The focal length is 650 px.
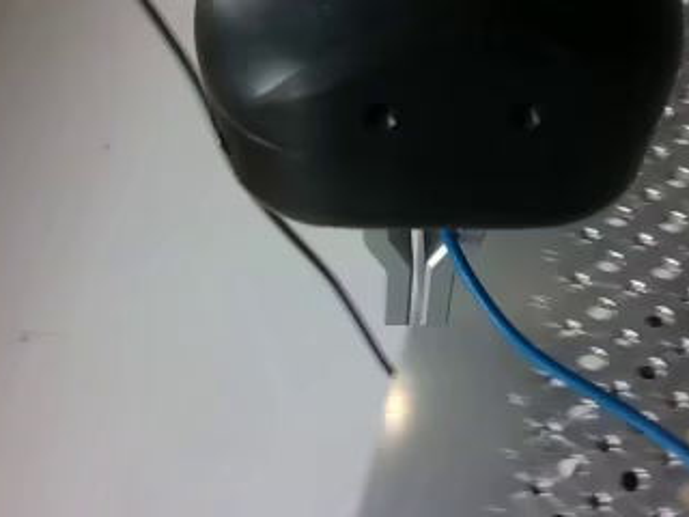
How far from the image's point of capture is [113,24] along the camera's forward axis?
0.413 metres

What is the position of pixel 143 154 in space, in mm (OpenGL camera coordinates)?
(-109, 56, -361)

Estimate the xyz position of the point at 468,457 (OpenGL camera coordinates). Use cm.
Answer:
(4.7, -7.5, -24.3)

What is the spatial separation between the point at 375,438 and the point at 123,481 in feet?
0.378

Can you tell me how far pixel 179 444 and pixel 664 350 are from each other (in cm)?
20.1

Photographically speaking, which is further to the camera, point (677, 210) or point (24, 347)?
point (24, 347)

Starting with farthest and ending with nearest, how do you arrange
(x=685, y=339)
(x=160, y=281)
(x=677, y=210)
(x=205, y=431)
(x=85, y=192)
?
(x=85, y=192) > (x=160, y=281) > (x=205, y=431) > (x=677, y=210) > (x=685, y=339)

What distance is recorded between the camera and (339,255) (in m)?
0.297

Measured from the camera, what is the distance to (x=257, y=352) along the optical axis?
290 millimetres

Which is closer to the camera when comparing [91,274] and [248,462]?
[248,462]

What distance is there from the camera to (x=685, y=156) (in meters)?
0.265

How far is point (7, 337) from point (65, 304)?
0.115 ft

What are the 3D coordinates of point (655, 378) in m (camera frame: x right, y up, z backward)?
(0.113, -0.044, -0.234)

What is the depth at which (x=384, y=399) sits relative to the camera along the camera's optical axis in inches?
10.34

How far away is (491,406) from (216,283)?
0.141 meters

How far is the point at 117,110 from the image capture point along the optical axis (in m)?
0.381

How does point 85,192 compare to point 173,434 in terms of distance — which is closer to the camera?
point 173,434

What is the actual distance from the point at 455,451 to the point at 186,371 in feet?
0.417

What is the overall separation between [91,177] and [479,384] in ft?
0.791

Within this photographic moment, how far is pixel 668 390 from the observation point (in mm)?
231

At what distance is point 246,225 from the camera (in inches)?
12.65

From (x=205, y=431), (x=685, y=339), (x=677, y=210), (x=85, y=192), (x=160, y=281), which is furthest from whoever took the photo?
(x=85, y=192)

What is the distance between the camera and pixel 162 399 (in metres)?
0.297
